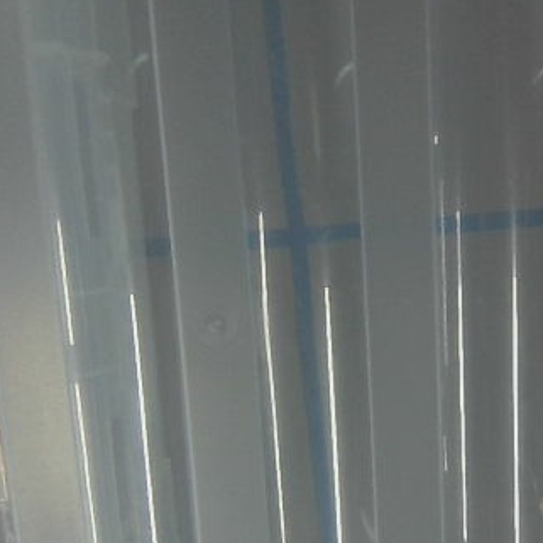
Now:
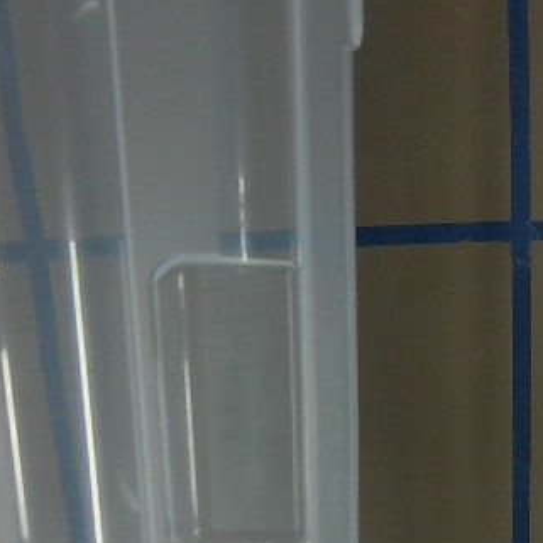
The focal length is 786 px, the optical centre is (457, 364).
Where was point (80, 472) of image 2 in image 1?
[325, 436]
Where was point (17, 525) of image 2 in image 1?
[269, 486]
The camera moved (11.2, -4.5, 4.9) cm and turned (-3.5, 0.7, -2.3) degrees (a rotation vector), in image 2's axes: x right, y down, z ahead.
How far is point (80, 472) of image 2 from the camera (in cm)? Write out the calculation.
Same point in image 1: (325, 436)
Lens distortion: small
Corrected for the turn = (325, 436) rotated by (3.5, -0.7, 2.3) degrees = (314, 382)
Disparity in x = 314 − 80 = 234 px
Pixels from centre = 314 − 457 = -143 px
Depth = (focal length × move right − pixels from centre × move ahead) / disparity = (786 × 11.2 − (-143) × 4.9) / 234 = (8803.2 − (-700.7)) / 234 = 9503.9 / 234 = 40.6 cm
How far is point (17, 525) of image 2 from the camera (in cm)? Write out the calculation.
Same point in image 1: (269, 486)
Lens distortion: small
Corrected for the turn = (269, 486) rotated by (3.5, -0.7, 2.3) degrees = (256, 430)
Disparity in x = 256 − 17 = 239 px
Pixels from centre = 256 − 457 = -201 px
Depth = (focal length × move right − pixels from centre × move ahead) / disparity = (786 × 11.2 − (-201) × 4.9) / 239 = (8803.2 − (-984.9)) / 239 = 9788.1 / 239 = 41.0 cm
